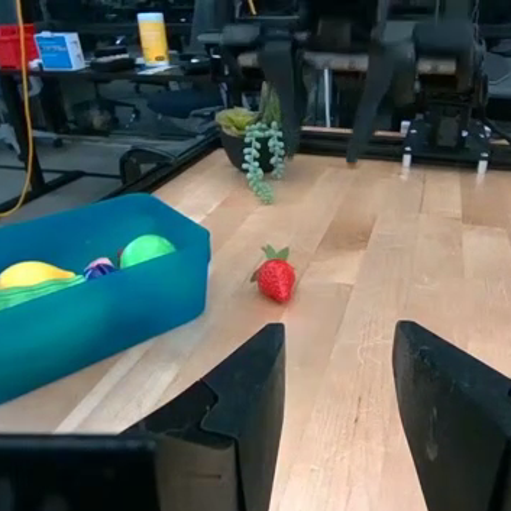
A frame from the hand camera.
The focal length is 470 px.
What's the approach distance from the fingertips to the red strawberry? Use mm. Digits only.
256
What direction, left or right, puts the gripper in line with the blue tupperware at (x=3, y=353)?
left
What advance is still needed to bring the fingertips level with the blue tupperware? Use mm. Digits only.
144
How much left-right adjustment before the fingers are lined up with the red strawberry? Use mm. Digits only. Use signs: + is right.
-26
